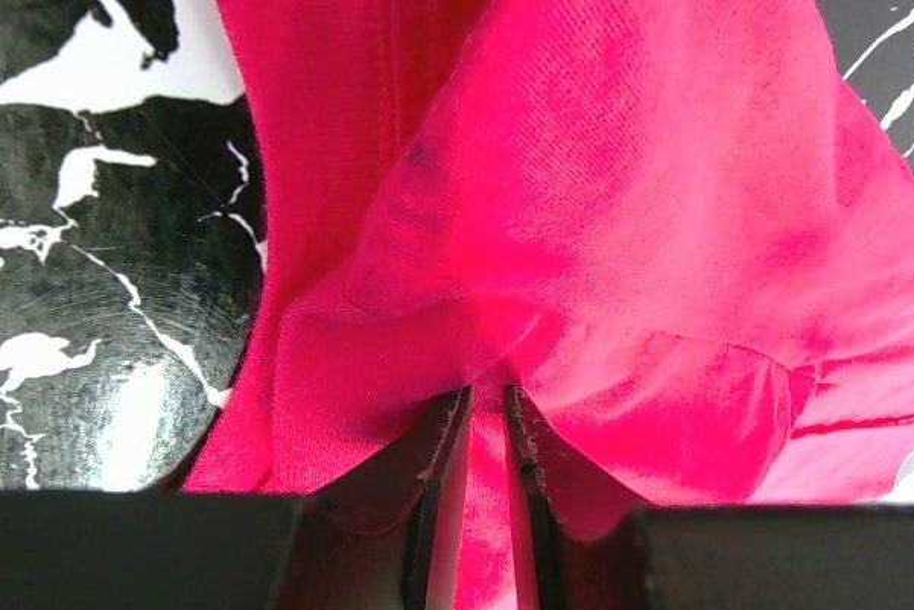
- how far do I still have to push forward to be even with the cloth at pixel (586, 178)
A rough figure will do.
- 1 cm
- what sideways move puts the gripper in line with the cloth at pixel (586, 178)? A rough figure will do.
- 2 cm right
